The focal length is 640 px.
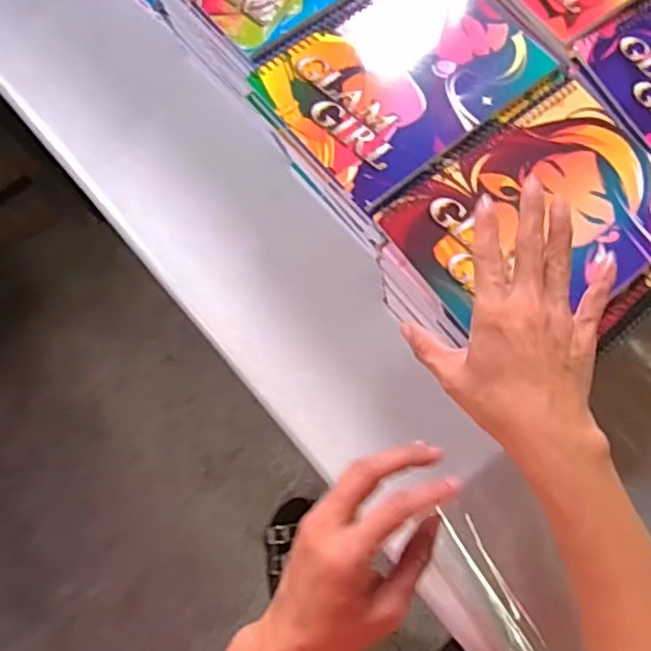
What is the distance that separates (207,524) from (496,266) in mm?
1046

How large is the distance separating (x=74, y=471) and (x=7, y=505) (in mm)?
125

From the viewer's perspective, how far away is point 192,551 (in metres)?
1.284

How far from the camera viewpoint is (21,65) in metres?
0.654

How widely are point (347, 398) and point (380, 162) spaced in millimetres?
191

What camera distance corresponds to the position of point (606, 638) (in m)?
0.306

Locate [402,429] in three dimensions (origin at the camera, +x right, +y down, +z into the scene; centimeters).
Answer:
(6.6, 8.0, 51.2)

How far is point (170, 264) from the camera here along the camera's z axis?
1.913 feet

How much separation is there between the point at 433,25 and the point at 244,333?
0.971 ft

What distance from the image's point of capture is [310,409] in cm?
53.1

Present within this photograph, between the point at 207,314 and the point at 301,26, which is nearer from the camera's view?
the point at 301,26

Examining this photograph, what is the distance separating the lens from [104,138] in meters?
0.621

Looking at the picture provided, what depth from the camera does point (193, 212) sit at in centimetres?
59.0

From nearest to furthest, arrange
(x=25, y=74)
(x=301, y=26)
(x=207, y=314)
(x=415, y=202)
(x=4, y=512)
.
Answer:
(x=415, y=202) < (x=301, y=26) < (x=207, y=314) < (x=25, y=74) < (x=4, y=512)

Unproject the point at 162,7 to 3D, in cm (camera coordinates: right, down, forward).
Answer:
(-13.7, -28.6, 58.3)

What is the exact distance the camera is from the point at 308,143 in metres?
0.472

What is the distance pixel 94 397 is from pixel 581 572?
119.9 cm

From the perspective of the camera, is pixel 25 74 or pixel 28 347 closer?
pixel 25 74

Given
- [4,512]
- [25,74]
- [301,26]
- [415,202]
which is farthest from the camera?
[4,512]

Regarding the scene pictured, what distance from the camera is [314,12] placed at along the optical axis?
1.637ft

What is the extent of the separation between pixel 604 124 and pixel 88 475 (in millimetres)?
1172

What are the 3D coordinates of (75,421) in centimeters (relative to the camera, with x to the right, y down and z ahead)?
(-44.6, 16.8, 137.1)
